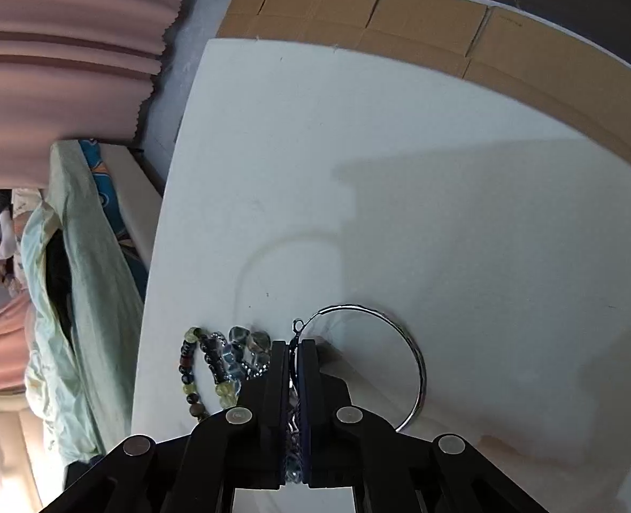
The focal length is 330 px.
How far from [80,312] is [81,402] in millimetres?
254

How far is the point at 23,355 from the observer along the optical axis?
1.459 metres

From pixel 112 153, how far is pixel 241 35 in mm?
735

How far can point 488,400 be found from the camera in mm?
78

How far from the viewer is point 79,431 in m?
0.590

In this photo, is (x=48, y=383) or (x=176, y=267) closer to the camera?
(x=176, y=267)

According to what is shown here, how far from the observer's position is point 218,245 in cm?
16.4

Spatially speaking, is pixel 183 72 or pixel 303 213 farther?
pixel 183 72

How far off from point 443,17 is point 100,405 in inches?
38.17

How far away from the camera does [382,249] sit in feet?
0.333

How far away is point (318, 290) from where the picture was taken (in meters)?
0.121

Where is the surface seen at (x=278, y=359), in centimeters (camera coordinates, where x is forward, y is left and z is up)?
(10.6, 1.2, -3.4)

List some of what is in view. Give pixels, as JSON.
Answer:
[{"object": "hoop", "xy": [416, 352]}]

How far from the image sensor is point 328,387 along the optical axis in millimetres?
94

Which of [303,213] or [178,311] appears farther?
[178,311]

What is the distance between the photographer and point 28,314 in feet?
4.181

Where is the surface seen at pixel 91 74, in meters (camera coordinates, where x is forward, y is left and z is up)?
(0.976, 0.904, 0.770)

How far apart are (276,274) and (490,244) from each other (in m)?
0.085
